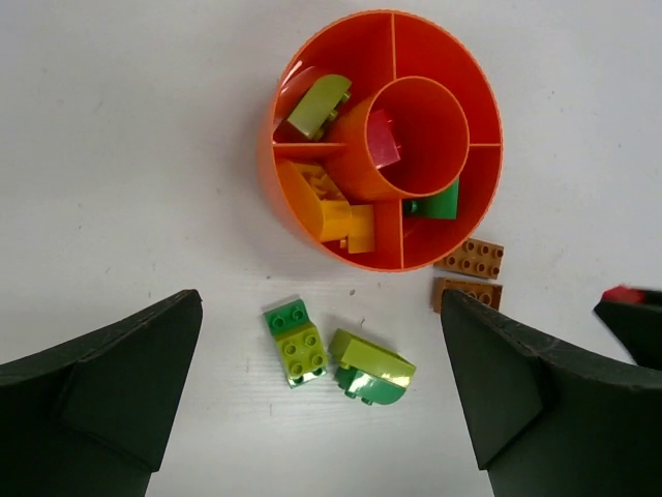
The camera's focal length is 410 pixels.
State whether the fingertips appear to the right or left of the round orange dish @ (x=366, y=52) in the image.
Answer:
left
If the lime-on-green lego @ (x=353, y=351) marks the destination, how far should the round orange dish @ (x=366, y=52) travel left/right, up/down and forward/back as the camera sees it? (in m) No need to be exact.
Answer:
left: 0.01 meters / down: 0.20 meters / forward: 0.05 meters
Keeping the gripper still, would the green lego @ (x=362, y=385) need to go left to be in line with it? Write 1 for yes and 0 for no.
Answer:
1
